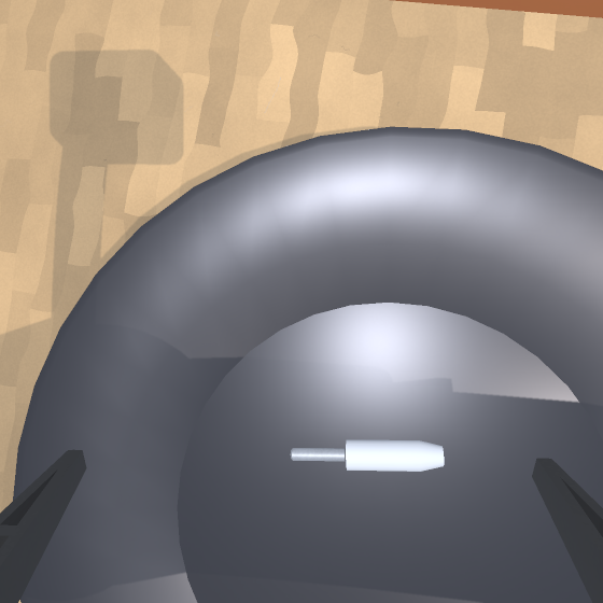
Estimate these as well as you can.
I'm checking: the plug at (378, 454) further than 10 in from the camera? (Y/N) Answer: N
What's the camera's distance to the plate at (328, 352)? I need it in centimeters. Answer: 16 cm
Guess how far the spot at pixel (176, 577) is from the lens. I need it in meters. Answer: 0.17 m
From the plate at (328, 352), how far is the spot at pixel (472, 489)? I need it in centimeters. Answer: 6 cm
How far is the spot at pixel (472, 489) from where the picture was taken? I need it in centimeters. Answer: 16 cm
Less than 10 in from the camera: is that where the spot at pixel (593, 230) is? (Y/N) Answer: Y
